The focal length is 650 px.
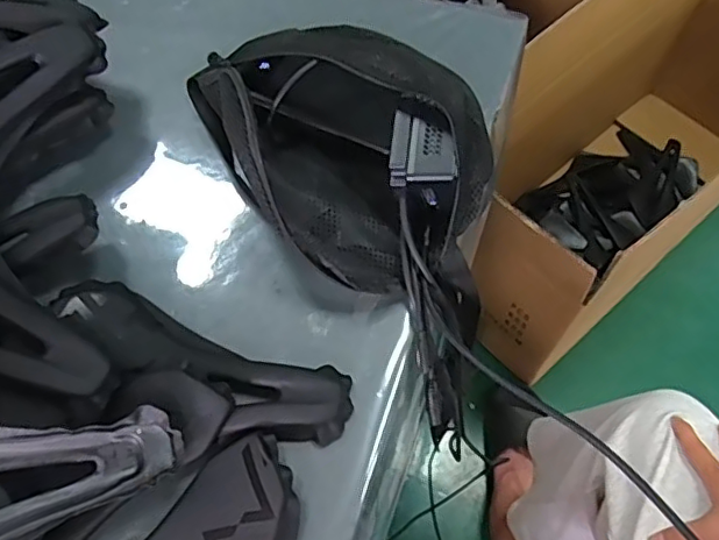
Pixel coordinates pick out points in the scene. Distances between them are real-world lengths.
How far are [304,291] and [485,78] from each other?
278 millimetres

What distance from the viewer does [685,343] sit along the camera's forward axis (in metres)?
1.468

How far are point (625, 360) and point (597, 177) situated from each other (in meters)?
0.489

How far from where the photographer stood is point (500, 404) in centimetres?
131.9

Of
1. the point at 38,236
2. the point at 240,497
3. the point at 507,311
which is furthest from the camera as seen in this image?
the point at 507,311

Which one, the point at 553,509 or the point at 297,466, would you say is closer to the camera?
the point at 297,466

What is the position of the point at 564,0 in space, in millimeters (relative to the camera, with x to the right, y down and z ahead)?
(463, -607, 1474)

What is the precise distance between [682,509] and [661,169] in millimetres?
1258

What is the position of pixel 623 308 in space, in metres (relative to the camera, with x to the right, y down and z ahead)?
(0.595, 0.088, 1.477)

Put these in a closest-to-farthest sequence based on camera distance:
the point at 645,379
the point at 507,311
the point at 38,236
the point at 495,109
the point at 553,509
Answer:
the point at 38,236, the point at 495,109, the point at 553,509, the point at 507,311, the point at 645,379

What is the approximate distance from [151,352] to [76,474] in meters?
0.095

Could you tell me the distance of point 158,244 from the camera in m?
0.544

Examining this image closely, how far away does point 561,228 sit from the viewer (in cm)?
139.2

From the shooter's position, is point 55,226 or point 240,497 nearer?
point 240,497

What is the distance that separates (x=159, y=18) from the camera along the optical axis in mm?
665

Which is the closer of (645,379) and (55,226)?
(55,226)

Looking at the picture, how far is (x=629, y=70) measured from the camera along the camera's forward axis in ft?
5.981

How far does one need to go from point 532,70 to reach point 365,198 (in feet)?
4.789

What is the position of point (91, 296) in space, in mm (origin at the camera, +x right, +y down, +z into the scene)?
(-204, 20, 497)

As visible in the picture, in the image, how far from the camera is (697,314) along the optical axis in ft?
4.892

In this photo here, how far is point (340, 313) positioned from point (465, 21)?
330mm

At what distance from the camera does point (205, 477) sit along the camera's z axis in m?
0.436

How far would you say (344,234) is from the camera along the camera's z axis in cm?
50.9
